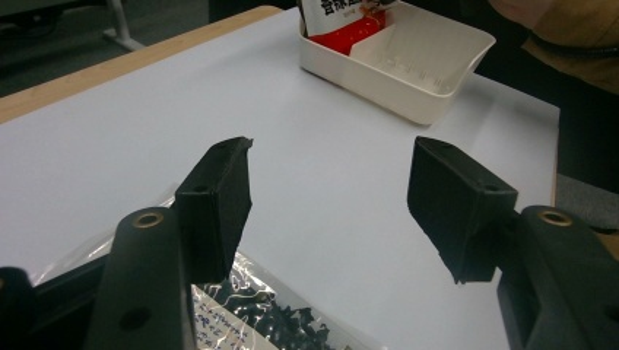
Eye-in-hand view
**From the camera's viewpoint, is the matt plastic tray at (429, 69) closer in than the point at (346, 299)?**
No.

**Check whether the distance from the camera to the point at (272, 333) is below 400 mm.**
Yes.

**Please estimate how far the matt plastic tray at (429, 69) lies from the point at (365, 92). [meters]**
Approx. 0.136 m.

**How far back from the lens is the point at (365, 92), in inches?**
Approx. 16.5 in.

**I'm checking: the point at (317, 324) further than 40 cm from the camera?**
No.

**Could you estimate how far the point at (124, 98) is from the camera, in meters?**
Approx. 0.363 m.

